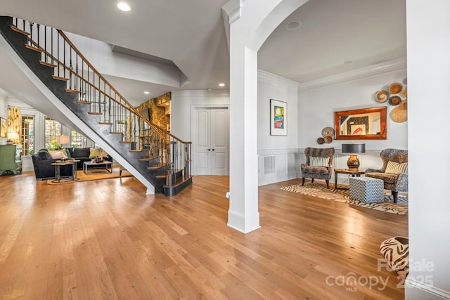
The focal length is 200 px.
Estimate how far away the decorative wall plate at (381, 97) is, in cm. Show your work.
Endpoints: (374, 96), (389, 96)
Actual span ≈ 34.2 cm
Apparent span = 389 − 374 = 15 px
Distance from the camera = focal length × actual span ÷ apparent span = 200 × 34.2 ÷ 15 = 456.0 cm
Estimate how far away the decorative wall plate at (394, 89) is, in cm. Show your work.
Endpoints: (387, 88), (402, 88)
Actual span ≈ 33.1 cm
Apparent span = 402 − 387 = 15 px
Distance from the camera = focal length × actual span ÷ apparent span = 200 × 33.1 ÷ 15 = 441.3 cm
